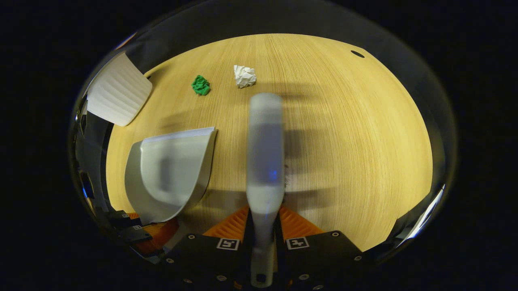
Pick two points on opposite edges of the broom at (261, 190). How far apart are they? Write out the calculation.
True size ≈ 3.5 cm
Edges: (246, 190), (284, 190)
Apparent size = 284 - 246 = 38 px
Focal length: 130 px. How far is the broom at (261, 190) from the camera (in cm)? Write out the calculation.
Distance from the camera = focal length * true size / apparent size = 130 * 3.5 / 38 = 12.0 cm
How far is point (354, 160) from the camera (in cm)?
15.4
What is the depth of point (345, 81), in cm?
19.1
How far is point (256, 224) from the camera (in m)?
0.11
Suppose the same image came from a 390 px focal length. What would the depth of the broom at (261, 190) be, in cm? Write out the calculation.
Distance from the camera = focal length * true size / apparent size = 390 * 3.5 / 38 = 35.9 cm
